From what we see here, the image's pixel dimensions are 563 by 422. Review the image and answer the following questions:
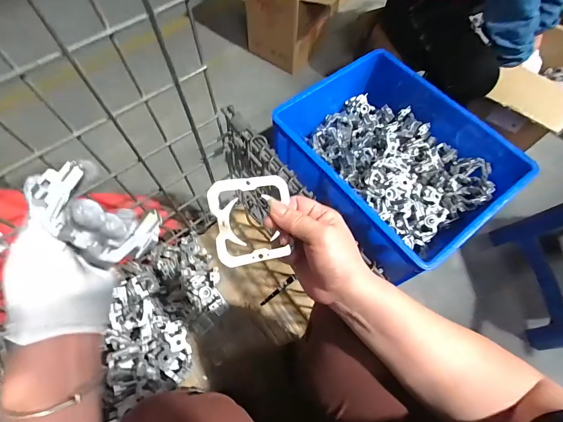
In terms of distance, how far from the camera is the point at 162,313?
709mm

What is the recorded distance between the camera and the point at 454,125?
0.893 meters

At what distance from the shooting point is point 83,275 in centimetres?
25.0

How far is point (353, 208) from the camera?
2.403 feet

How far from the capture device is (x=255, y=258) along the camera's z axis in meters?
0.282

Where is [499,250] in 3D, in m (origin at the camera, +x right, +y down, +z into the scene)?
(0.583, 0.105, 0.846)

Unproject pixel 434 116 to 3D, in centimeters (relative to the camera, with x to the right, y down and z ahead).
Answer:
(45.1, -27.8, 92.8)

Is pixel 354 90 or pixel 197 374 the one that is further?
pixel 354 90

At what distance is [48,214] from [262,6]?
1142mm

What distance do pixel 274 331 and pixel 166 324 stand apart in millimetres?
244

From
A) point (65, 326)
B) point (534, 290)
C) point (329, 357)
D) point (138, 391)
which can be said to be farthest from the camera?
point (534, 290)

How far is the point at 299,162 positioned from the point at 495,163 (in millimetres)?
526

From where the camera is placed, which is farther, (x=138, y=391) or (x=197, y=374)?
(x=197, y=374)

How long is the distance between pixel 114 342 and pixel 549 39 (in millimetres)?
1493

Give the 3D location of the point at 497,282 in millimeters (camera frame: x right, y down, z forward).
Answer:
(594, 198, 869)

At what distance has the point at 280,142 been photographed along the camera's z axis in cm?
86.2

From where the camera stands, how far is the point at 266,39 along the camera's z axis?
1.196 m

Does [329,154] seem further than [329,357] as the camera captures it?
Yes

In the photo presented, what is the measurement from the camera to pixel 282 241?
0.970 ft

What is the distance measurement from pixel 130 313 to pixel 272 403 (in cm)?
36.7

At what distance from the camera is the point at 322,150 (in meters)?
0.910

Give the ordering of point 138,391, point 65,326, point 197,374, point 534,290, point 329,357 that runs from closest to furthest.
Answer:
point 65,326, point 329,357, point 138,391, point 197,374, point 534,290

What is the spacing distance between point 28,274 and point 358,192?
2.163ft
